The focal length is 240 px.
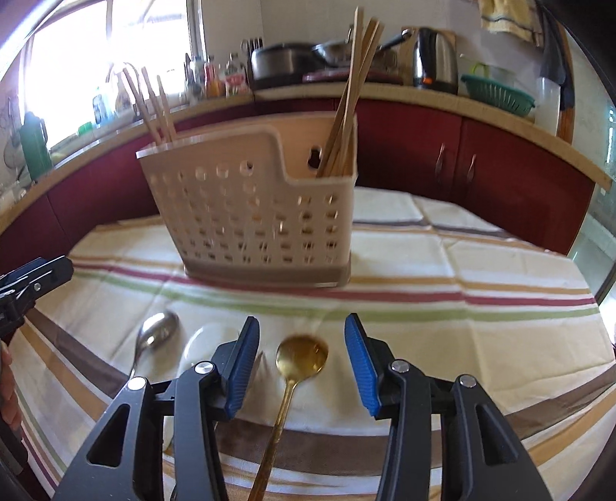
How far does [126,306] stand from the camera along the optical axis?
0.22 metres

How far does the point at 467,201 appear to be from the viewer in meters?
0.45

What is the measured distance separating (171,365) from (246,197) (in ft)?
0.50

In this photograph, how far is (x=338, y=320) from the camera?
0.19m

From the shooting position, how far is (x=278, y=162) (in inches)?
5.58

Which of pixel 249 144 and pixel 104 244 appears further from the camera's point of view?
pixel 104 244

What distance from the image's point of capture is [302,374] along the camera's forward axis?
15.0 cm

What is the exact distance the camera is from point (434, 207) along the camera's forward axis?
35.2 cm

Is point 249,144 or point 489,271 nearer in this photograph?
point 249,144

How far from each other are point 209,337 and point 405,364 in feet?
0.52

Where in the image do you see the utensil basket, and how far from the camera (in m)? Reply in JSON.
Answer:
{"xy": [253, 220], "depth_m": 0.179}

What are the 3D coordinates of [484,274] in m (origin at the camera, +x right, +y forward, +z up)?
(0.208, 0.208, -0.012)

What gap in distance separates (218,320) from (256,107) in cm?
83.7

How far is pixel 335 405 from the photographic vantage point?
0.14 m

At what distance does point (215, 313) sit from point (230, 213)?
0.302 ft

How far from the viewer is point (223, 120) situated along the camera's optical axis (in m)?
0.67

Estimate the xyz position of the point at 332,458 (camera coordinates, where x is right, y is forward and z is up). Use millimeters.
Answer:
(20, 109, -121)

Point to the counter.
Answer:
[481, 112]

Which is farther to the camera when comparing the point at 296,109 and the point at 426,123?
the point at 296,109
